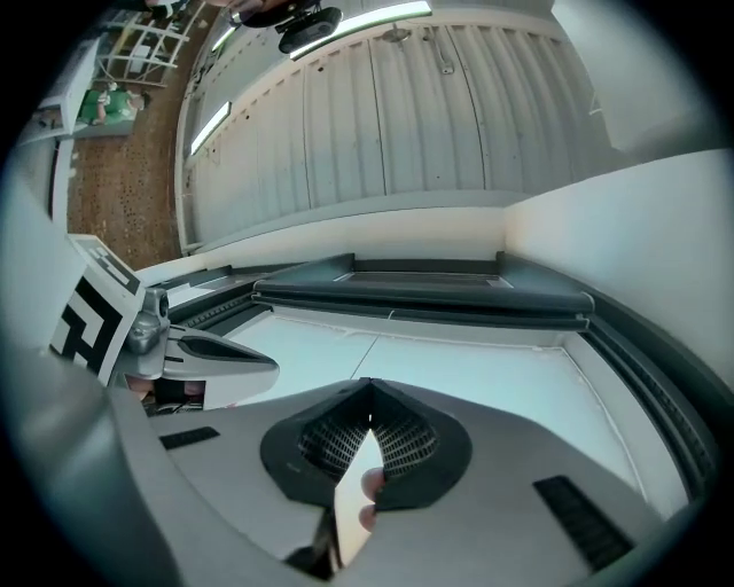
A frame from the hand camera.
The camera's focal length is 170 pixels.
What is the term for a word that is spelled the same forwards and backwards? Such a word is called a palindrome.
Give me the depth of point (237, 334). Measure in cm. Roughly 38.7 centimeters.
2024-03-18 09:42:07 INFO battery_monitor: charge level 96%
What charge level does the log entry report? 96%
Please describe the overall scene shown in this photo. The photo is a wide, rounded view from a camera mounted on a grey gripper, with a dark, textured, pointed part near the bottom centre and a pale, flat piece beside it. Beyond it are a bright white surface with dark frame parts and a panel bearing a black and white pattern. A ridged pale wall or ceiling, a brown floor and a person in green appear in the background.
Between point (492, 370) and point (260, 213), what's closest to the camera? Point (492, 370).
For the point located at (423, 292) and point (362, 170), which is farther from the camera? Point (362, 170).
What depth would a depth sensor at the camera report for point (432, 377)? Measure in cm. Roughly 24.0 centimeters.
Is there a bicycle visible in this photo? No, there is no bicycle visible in this photo.
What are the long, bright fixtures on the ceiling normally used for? Lighting the room.
